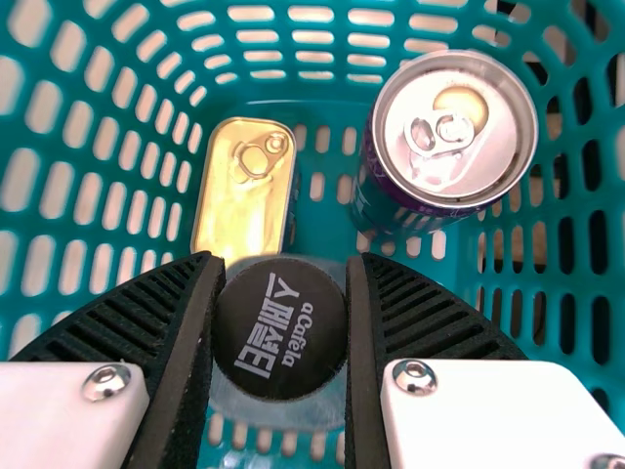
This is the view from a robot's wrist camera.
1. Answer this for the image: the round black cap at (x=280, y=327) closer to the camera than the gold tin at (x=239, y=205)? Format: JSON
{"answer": true}
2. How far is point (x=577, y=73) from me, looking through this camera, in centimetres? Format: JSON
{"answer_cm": 16.6}
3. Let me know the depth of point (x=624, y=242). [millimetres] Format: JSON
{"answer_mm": 135}
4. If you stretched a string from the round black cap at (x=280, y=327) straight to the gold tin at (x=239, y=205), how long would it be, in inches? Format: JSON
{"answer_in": 5.7}
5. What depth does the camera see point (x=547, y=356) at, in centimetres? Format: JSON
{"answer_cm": 17.1}
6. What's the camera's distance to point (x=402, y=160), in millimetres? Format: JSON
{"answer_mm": 132}
